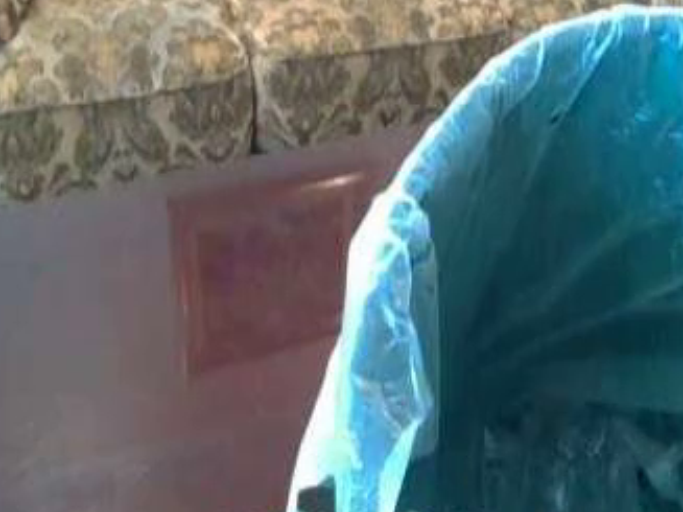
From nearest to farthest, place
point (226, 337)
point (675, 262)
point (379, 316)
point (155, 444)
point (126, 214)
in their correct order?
point (379, 316)
point (675, 262)
point (155, 444)
point (226, 337)
point (126, 214)

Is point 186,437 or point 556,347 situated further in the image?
point 186,437

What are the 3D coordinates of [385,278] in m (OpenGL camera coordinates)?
(0.012, -0.005, -0.195)

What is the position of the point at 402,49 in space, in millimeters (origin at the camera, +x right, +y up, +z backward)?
(116, 302, -1335)

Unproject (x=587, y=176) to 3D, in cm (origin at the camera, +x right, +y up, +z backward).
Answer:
(9.8, 2.4, -27.7)

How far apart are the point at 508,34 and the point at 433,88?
0.18 meters

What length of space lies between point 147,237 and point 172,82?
0.47 meters

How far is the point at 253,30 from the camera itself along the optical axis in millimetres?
1318

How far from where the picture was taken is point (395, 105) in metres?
1.37

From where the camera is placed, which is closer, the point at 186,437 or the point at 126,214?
the point at 186,437

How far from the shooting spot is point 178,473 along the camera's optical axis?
0.58 meters

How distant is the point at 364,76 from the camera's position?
1.33 meters

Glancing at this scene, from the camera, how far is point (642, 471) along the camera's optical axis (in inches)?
12.25

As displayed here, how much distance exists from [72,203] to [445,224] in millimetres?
719

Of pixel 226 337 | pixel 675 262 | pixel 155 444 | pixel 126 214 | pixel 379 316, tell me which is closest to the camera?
pixel 379 316

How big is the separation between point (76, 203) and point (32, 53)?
1.510ft

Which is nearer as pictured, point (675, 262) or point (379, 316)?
point (379, 316)

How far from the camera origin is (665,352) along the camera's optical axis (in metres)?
0.30

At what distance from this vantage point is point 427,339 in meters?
0.20

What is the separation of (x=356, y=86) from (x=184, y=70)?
0.33m

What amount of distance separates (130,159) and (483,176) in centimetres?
107.9

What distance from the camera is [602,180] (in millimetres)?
277

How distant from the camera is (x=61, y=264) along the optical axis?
77.3 cm
